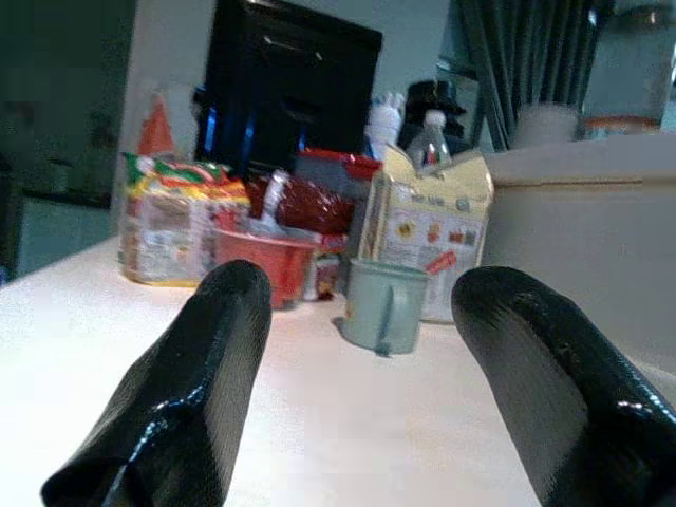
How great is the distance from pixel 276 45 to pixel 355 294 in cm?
50.3

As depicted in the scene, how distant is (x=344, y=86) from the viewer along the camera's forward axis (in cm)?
75.5

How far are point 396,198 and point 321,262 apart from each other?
135 mm

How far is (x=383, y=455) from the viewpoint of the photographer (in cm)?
21.9

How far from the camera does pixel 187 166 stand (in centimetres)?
64.8

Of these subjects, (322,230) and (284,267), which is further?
(322,230)

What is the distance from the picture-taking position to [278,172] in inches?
24.15

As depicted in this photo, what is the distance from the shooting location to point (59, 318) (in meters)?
0.346

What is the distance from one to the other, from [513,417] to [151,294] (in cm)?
46.9

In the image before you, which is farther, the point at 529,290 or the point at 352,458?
the point at 352,458

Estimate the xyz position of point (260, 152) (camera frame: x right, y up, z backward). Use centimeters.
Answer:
(-12.8, 16.2, -71.3)

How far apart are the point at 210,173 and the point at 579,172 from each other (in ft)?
1.600

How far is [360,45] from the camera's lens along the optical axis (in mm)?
764

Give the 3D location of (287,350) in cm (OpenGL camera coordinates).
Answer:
(-4.2, -8.6, -36.9)

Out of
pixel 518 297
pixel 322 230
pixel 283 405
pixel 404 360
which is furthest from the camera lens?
pixel 322 230

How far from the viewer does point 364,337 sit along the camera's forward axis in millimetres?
416

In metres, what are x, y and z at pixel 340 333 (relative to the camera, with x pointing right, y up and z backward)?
(0.004, -0.088, -0.453)

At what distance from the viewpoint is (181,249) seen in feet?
1.765

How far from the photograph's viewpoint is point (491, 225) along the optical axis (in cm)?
61.0

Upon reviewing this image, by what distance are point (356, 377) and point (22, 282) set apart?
362 mm

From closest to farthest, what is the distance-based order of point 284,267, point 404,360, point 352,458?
point 352,458 → point 404,360 → point 284,267

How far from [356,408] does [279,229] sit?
365mm

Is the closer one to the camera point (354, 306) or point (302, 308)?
point (354, 306)
